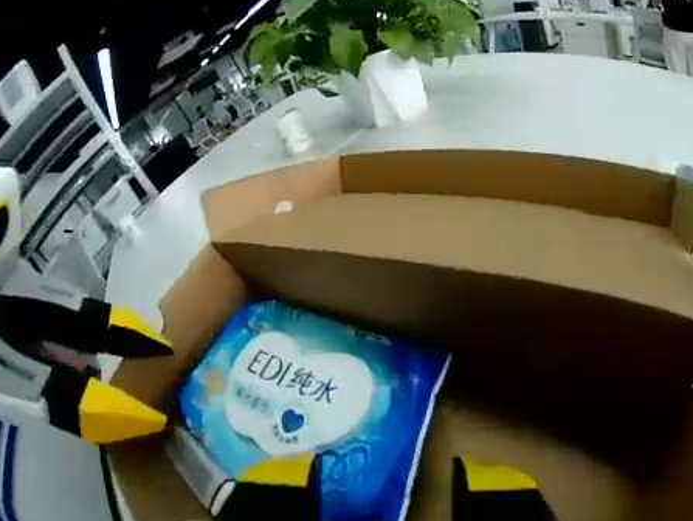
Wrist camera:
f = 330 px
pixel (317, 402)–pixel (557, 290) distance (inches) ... 5.2
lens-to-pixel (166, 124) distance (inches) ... 194.5
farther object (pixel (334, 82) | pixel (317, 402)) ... pixel (334, 82)
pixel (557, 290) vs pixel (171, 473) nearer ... pixel (557, 290)
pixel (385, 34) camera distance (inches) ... 14.2
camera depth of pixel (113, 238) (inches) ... 64.7
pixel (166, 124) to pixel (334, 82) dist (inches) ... 234.1
